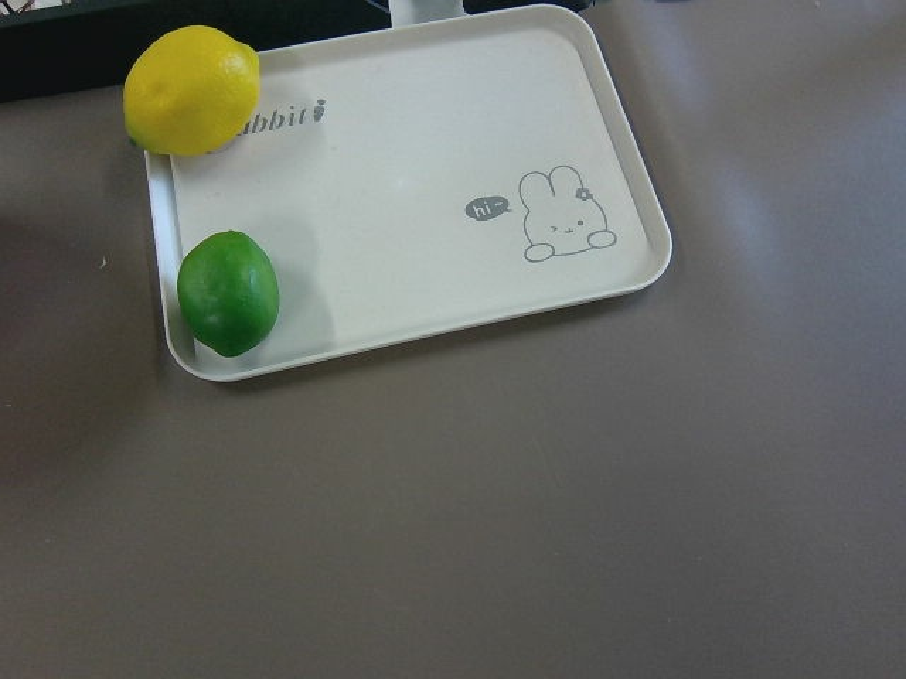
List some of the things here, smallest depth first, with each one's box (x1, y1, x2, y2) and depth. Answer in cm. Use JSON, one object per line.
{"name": "green lime", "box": [177, 231, 280, 358], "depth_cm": 35.0}
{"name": "yellow lemon", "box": [123, 25, 260, 156], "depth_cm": 37.9}
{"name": "white rectangular tray", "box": [146, 6, 671, 381], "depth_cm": 42.4}

